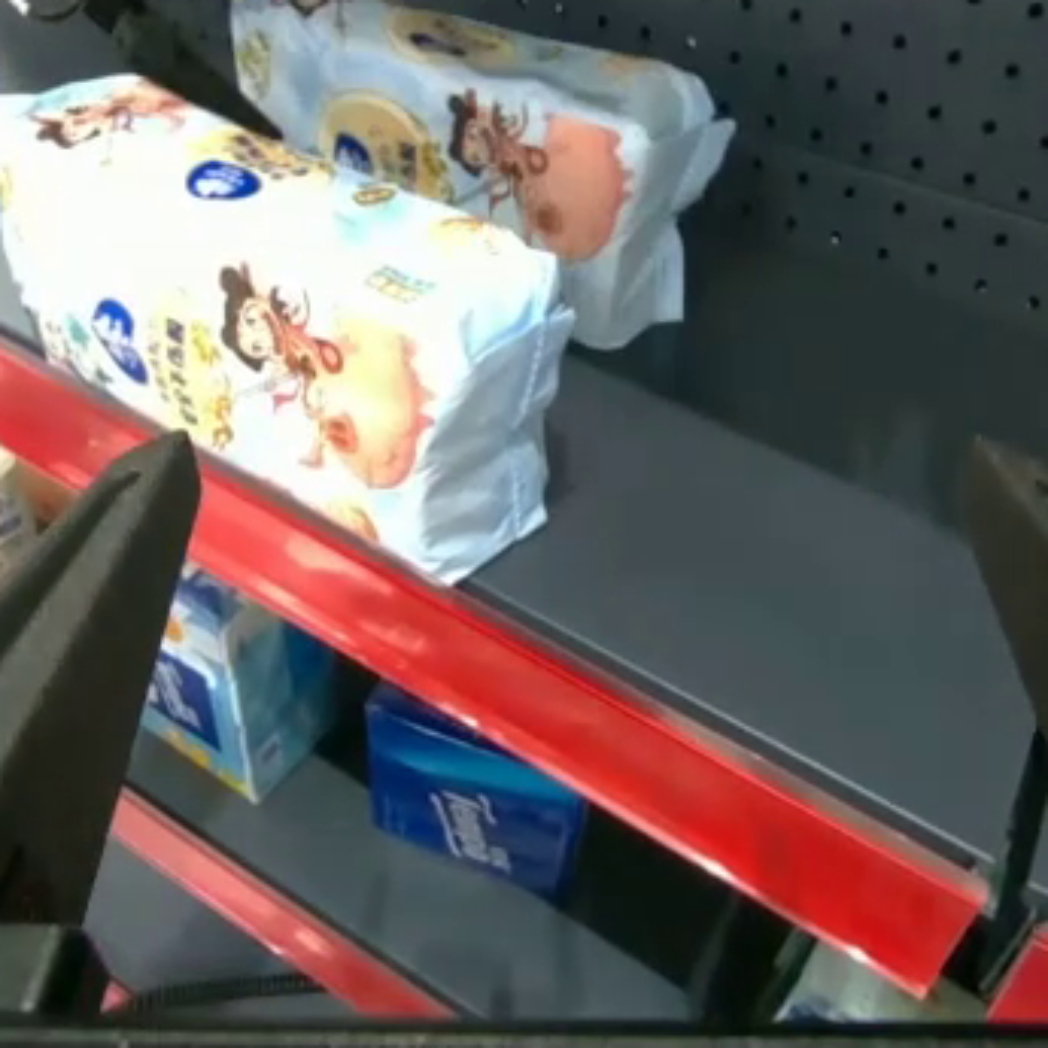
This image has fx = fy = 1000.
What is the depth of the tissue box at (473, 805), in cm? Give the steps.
Real size ≈ 14.9 cm
Edges: (370, 748), (571, 860)
Size in pixels = √((571 − 370)² + (860 − 748)²) = 230 px
Distance from the camera = focal length × real size ÷ size in pixels = 1000 × 14.9 ÷ 230 = 64.8 cm
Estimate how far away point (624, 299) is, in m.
0.427
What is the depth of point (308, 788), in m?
0.736
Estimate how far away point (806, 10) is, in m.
0.455
